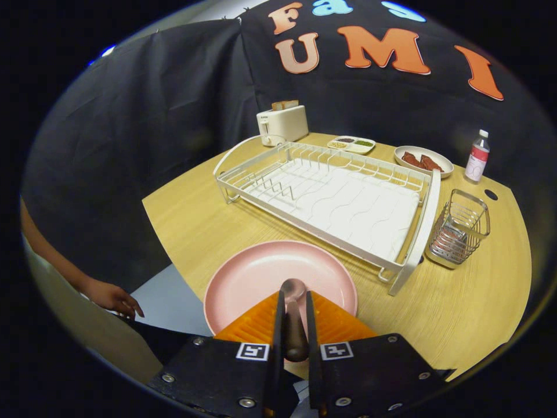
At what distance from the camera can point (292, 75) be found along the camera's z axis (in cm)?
74.2

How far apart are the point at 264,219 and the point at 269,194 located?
0.082 meters

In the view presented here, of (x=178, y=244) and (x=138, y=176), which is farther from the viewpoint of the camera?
(x=138, y=176)

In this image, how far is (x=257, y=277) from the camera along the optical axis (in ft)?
0.845

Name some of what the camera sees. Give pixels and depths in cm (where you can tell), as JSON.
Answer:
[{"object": "white dish rack", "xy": [323, 197], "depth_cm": 38.7}, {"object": "toaster", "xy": [282, 123], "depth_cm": 61.3}, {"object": "counter", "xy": [196, 226], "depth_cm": 39.5}, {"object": "wire basket", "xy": [459, 229]}, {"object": "pink plate", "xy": [264, 272], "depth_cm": 26.2}, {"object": "bottle", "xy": [477, 156]}]

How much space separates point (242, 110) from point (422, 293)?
47.99 inches

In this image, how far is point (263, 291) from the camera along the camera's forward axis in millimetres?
238

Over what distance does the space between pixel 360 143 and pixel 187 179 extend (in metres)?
0.639

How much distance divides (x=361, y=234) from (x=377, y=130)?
620mm

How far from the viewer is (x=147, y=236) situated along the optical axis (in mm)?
1047

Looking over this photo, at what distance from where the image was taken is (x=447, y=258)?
187mm

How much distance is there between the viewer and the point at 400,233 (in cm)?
27.0

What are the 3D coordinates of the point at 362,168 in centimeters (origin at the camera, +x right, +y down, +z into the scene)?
(22.2, -12.6, 46.0)

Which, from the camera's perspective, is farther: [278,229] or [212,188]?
[212,188]

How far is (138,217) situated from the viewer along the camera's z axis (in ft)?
3.126

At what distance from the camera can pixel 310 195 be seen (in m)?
0.400

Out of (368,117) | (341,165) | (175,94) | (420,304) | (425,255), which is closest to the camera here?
(420,304)

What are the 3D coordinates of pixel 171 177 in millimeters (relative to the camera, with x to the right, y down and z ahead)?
(-641, -216, 995)
